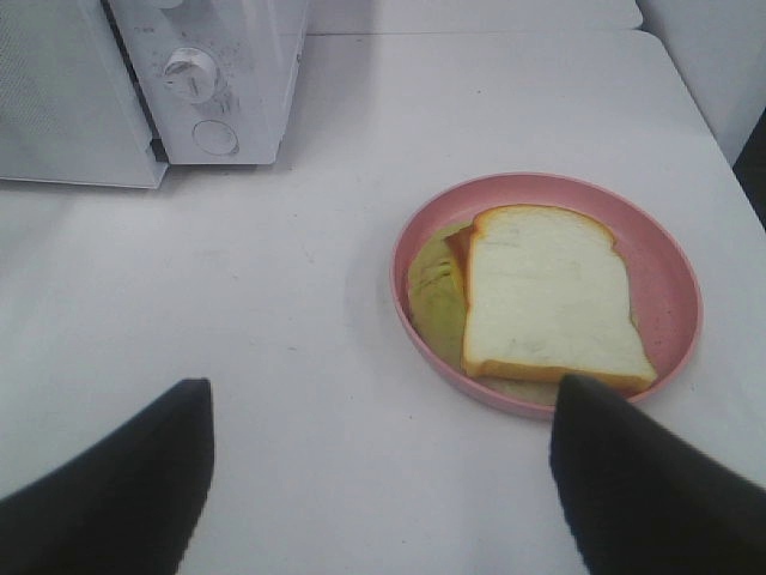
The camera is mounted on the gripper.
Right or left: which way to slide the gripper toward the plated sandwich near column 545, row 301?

Right, I think.

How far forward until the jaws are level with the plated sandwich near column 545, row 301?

Something like 239 millimeters.

